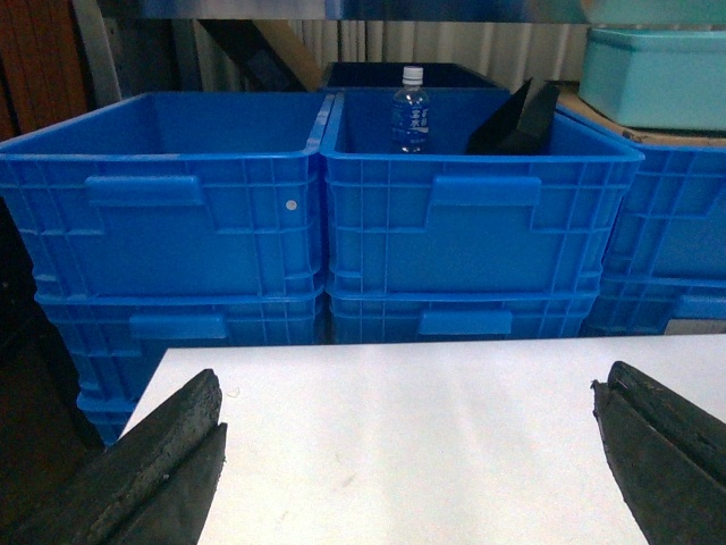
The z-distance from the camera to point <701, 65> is 0.51 m.
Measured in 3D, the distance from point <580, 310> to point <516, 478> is 0.24 m.
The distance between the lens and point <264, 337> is 0.52 m.
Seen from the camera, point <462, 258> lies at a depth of 0.49 m.
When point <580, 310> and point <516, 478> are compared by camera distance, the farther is point <580, 310>.
